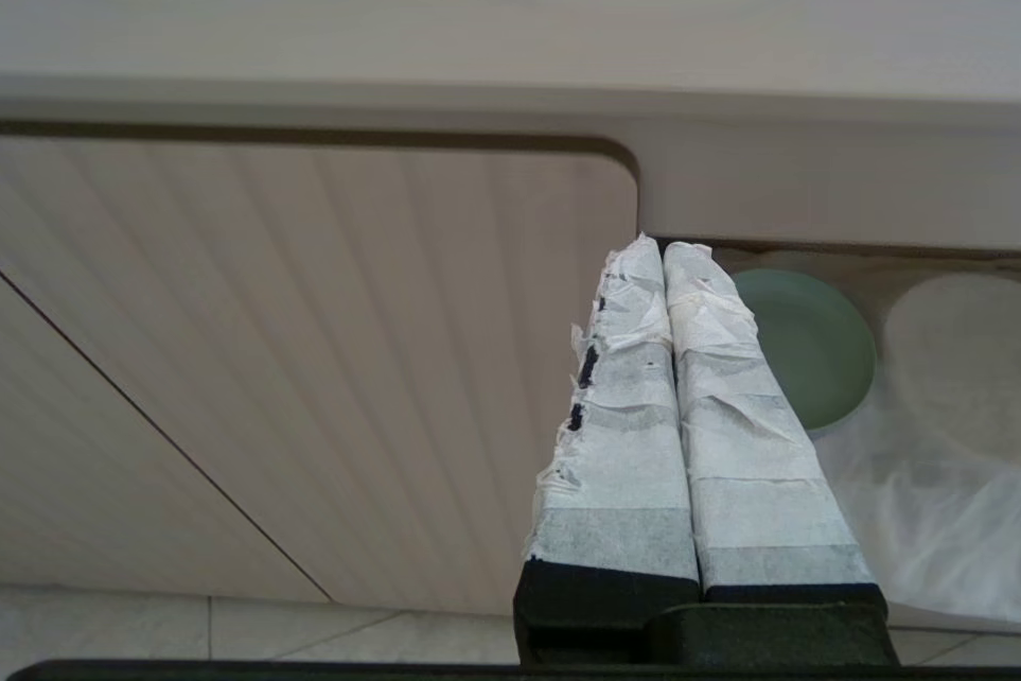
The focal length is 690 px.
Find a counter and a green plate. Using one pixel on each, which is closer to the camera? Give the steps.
Counter: at (603, 13), depth ~ 34.7 cm
Green plate: at (816, 346), depth ~ 73.1 cm
Compare the depths: 34.7 < 73.1
Closer to the camera: counter
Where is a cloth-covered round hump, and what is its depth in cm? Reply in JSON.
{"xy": [1000, 368], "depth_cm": 71.7}
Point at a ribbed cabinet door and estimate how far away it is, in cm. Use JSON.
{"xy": [295, 363], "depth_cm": 48.3}
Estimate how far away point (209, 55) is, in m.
0.33
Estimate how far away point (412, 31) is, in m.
0.34
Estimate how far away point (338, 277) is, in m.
0.41
